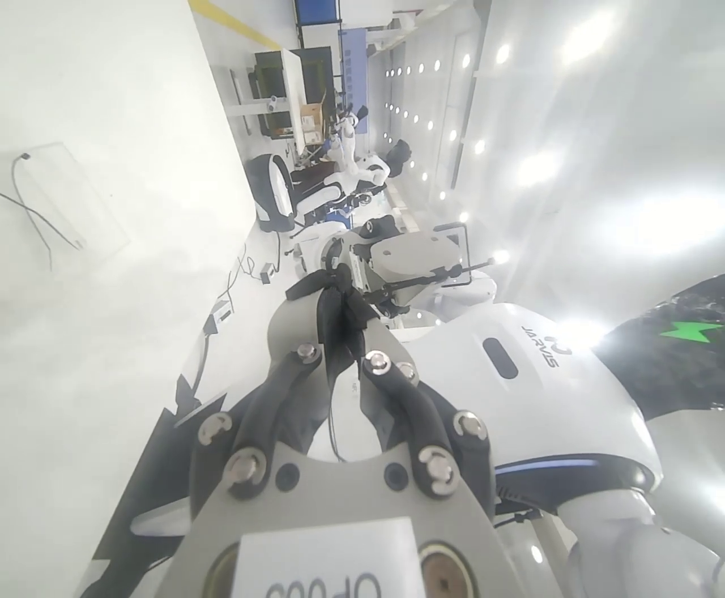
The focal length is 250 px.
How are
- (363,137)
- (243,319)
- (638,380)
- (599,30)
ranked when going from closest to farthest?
(638,380) < (243,319) < (599,30) < (363,137)

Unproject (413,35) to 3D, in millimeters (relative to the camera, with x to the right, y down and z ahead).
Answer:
(1417, -5690, 5493)

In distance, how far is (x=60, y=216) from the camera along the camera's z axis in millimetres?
239

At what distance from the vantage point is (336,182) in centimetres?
236.4

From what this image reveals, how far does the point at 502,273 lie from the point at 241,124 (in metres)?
4.717

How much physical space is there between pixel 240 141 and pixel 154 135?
7.282 ft

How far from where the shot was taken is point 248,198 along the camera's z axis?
2.312 ft

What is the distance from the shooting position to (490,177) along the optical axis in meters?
4.632

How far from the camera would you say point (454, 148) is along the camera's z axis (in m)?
5.258

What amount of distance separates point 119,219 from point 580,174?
490.8 cm

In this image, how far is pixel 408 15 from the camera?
508.9cm

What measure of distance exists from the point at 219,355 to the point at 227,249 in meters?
1.306

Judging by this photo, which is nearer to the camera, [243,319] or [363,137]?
[243,319]

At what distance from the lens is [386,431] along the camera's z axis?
0.258 feet

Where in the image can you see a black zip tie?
(331,427)

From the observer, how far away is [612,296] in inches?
131.55

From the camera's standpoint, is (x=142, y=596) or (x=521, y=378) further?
(x=142, y=596)

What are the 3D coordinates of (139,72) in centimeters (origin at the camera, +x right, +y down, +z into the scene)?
(-29.0, -31.2, 35.1)
